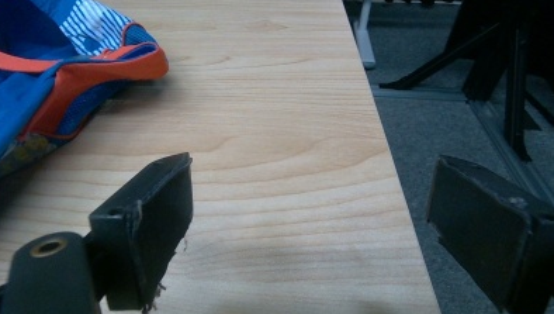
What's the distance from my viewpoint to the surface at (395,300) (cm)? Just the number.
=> 12
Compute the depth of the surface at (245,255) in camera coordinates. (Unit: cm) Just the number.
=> 13
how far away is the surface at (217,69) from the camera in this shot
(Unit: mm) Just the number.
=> 238
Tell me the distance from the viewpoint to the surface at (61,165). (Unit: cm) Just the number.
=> 17
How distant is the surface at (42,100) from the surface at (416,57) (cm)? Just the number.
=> 165
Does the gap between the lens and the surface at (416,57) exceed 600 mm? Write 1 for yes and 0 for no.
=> 1
